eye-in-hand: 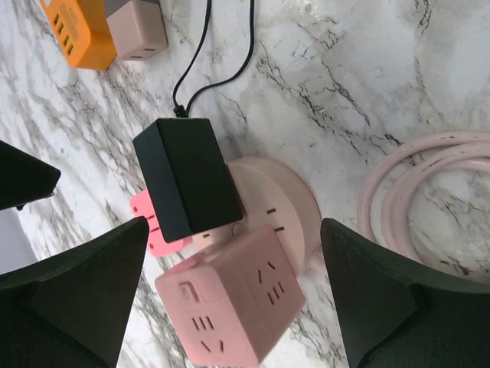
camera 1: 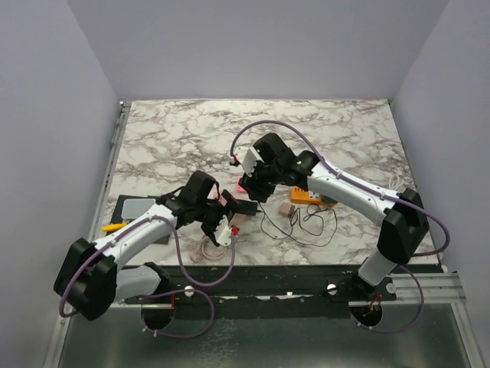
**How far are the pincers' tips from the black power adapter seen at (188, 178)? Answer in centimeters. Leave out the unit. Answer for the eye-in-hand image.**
4.5

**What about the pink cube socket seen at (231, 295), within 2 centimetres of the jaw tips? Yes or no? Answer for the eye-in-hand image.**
no

